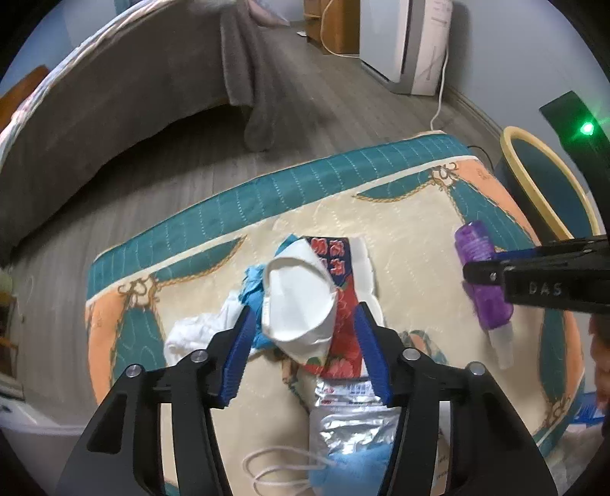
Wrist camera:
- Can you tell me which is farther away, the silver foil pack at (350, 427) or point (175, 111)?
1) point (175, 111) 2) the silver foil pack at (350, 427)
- 1
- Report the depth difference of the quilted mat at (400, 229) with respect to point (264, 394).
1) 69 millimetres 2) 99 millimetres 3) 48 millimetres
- 3
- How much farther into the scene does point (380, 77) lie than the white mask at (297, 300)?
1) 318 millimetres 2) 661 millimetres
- 2
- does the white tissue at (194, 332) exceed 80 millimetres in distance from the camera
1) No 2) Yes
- 2
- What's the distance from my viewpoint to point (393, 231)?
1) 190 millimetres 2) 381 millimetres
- 1
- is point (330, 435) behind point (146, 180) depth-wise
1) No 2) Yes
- 1
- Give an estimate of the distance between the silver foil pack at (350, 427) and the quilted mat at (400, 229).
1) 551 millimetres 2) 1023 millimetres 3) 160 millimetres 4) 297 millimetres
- 3
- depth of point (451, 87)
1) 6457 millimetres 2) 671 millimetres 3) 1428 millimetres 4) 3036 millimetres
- 2
